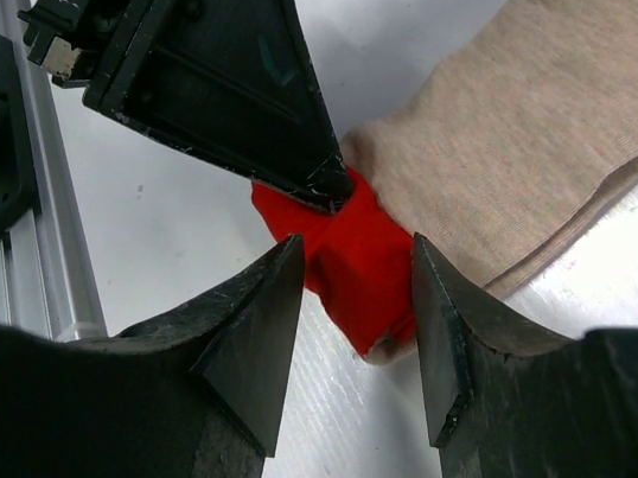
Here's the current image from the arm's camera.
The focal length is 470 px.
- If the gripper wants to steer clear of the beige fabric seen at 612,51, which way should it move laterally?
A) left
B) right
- A
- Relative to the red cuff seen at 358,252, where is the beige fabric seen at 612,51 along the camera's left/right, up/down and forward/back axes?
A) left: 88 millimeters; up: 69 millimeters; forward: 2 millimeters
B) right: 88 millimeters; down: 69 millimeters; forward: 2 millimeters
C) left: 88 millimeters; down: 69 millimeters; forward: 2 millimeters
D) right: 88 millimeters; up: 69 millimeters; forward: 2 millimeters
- D
